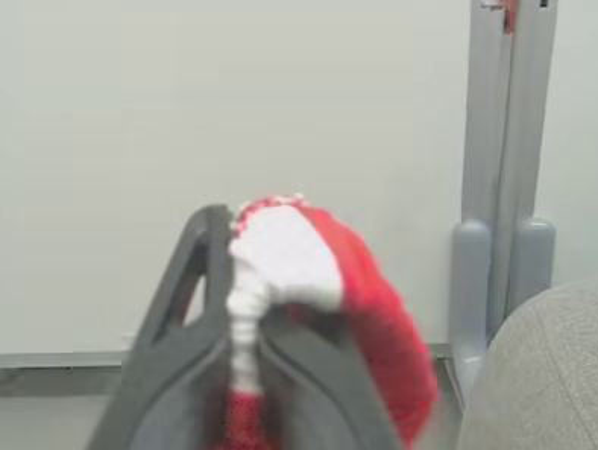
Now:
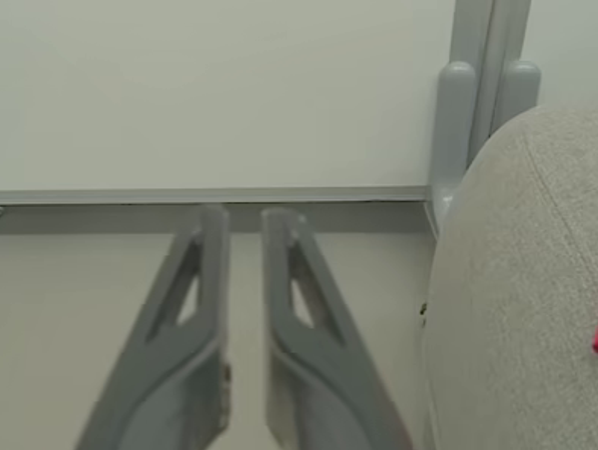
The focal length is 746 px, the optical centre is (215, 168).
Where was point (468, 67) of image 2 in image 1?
[481, 225]
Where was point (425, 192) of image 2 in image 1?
[446, 350]
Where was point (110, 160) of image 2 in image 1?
[124, 322]
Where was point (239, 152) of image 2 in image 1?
hidden
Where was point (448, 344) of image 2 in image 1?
out of view
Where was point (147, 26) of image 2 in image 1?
[160, 191]
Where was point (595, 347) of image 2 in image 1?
out of view
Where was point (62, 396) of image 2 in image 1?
out of view
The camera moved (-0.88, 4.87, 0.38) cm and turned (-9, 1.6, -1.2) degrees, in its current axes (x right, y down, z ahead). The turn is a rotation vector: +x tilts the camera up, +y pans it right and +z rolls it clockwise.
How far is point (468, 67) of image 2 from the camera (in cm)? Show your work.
In image 1: (481, 225)
Lens distortion: small
With the camera's turn undone = (481, 225) rotated by (9, -1.6, 1.2) degrees = (458, 113)
Parallax in y = 113 − 67 = 46 px
Pixels from centre = 113 − 168 = -55 px
Depth = (focal length × move down − pixels from centre × move ahead) / parallax = (746 × 4.87 − (-55) × 0.38) / 46 = (3633.02 − (-20.9)) / 46 = 3653.92 / 46 = 79.4 cm
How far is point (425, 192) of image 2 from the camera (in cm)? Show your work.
In image 1: (446, 350)
Lens distortion: small
With the camera's turn undone = (446, 350) rotated by (9, -1.6, 1.2) degrees = (415, 233)
Parallax in y = 233 − 192 = 41 px
Pixels from centre = 233 − 168 = 65 px
Depth = (focal length × move down − pixels from centre × move ahead) / parallax = (746 × 4.87 − 65 × 0.38) / 41 = (3633.02 − 24.7) / 41 = 3608.32 / 41 = 88.0 cm
